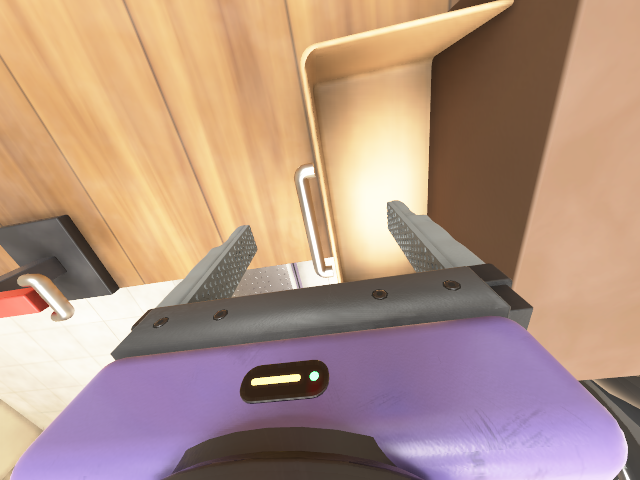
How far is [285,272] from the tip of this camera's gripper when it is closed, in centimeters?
89.9

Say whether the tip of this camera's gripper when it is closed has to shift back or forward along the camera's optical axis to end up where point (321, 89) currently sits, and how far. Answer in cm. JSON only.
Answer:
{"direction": "forward", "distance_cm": 2.6}

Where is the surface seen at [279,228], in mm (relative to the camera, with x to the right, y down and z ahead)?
(-52, -15, 292)

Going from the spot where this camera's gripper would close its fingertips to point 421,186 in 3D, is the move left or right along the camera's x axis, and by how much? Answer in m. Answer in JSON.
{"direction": "right", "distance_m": 0.113}

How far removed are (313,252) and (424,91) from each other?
18.3cm

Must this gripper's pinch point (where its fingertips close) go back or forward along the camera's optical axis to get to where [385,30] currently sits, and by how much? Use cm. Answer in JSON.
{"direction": "back", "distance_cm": 6.7}

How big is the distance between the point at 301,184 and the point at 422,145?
13.9 centimetres

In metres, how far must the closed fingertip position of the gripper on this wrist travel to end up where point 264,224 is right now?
0.126

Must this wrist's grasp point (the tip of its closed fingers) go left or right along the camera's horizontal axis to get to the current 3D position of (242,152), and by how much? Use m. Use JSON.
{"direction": "left", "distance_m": 0.086}

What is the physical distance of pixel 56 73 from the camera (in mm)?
223

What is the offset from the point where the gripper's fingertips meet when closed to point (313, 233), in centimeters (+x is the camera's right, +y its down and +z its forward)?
(-0.5, 0.5, 1.8)

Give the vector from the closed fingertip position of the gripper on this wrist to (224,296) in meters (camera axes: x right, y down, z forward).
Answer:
(-0.055, 0.044, -0.054)

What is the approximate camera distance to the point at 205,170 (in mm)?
261

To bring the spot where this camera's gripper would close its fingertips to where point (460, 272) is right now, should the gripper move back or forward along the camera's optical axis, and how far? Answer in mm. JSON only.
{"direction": "back", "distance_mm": 115}

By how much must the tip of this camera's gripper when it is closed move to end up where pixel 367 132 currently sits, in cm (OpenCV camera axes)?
(4.9, -9.7, 4.1)

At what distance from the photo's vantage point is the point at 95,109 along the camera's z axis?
0.236 metres

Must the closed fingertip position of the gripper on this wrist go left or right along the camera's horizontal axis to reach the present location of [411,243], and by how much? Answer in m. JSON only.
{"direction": "right", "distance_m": 0.052}

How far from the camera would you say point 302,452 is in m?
0.033

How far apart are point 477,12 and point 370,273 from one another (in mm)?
246

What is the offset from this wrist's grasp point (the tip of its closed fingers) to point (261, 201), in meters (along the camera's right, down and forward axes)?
(-0.071, -0.036, 0.091)
